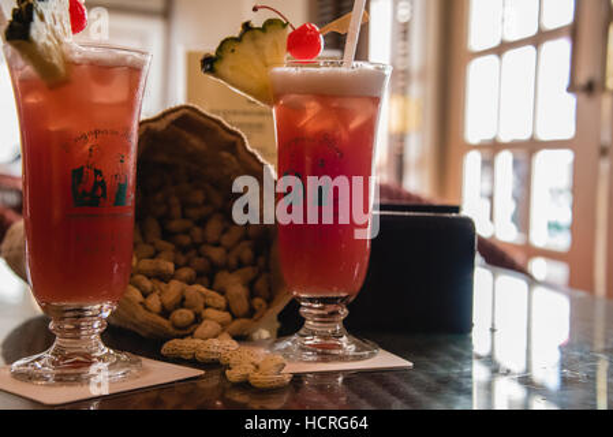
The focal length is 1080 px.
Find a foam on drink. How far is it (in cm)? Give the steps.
Location: (329, 81)
Edge pixels: (271, 81), (387, 79)
Size in pixels = √((387 - 271)² + (81 - 79)²) = 116 px
Actual size ≈ 7.3 cm
Distance from the camera = focal length × actual size / size in pixels = 1080 × 7.3 / 116 = 68.0 cm
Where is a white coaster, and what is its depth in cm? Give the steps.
Location: (352, 365)
Edge pixels: (283, 370), (410, 362)
Size in pixels = √((410 - 283)² + (370 - 362)²) = 127 px
Actual size ≈ 7.7 cm
Distance from the camera = focal length × actual size / size in pixels = 1080 × 7.7 / 127 = 65.5 cm
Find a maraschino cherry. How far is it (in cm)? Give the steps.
Location: (301, 38)
Edge pixels: (257, 4), (320, 53)
Size in pixels = √((320 - 257)² + (53 - 4)²) = 80 px
Actual size ≈ 5.0 cm
Distance from the camera = focal length × actual size / size in pixels = 1080 × 5.0 / 80 = 67.5 cm
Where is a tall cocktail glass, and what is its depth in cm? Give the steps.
Location: (325, 195)
Edge pixels: (322, 359), (328, 62)
Size in pixels = √((328 - 322)² + (359 - 62)²) = 297 px
Actual size ≈ 19.0 cm
Distance from the camera = focal length × actual size / size in pixels = 1080 × 19.0 / 297 = 69.1 cm
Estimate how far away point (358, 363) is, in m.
0.650
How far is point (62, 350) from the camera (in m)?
0.629
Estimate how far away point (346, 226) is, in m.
0.694
